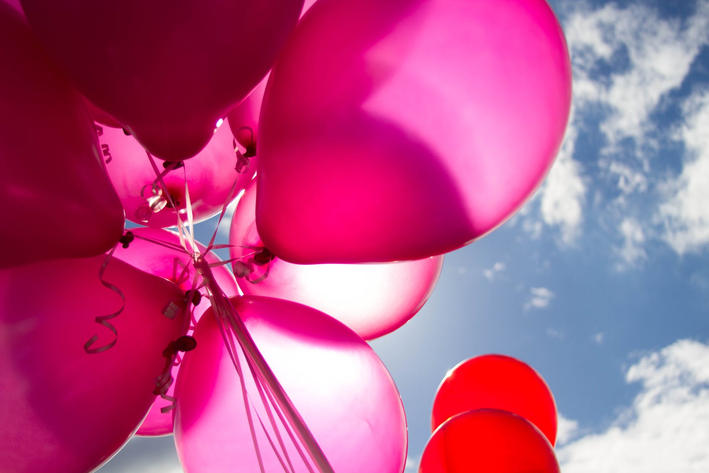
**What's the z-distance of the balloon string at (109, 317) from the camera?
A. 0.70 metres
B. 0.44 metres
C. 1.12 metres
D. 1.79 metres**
A

